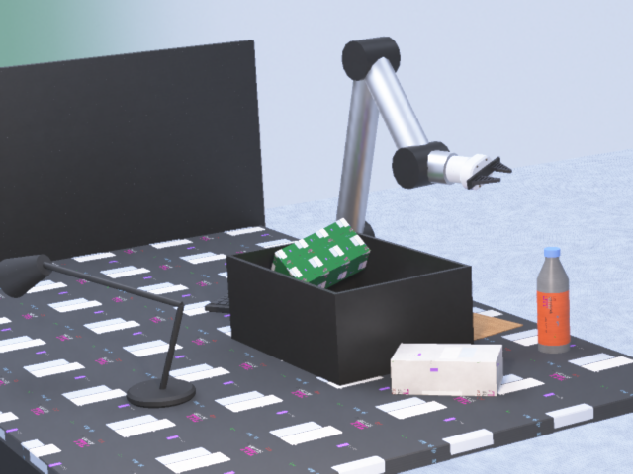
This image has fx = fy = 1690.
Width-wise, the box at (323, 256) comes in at 0.11m.
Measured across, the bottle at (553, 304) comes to 0.06m.
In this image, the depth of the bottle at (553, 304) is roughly 3.11m.
